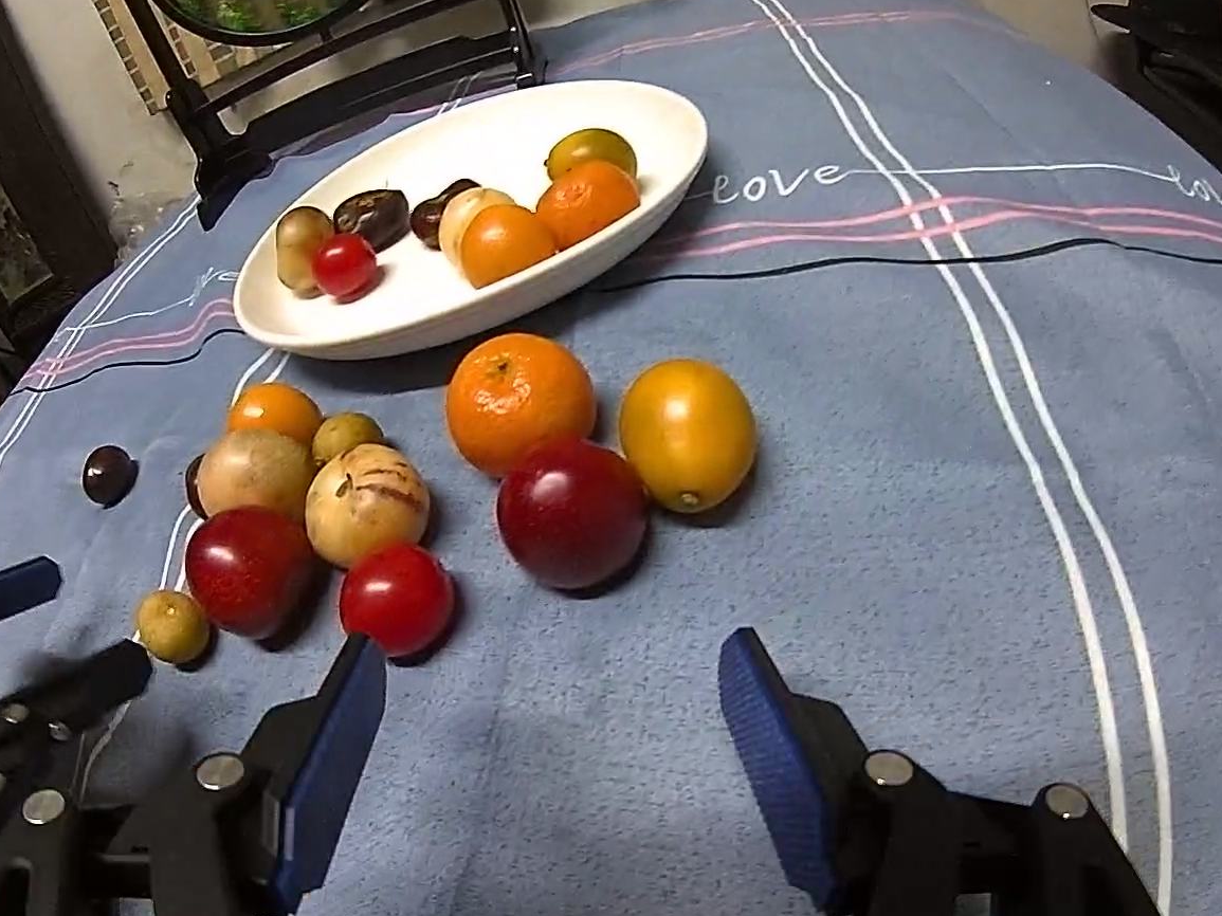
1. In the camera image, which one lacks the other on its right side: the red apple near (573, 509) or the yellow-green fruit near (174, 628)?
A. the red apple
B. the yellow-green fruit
A.
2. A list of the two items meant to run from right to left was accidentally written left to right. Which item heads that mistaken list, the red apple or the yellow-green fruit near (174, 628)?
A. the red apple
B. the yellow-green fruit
B.
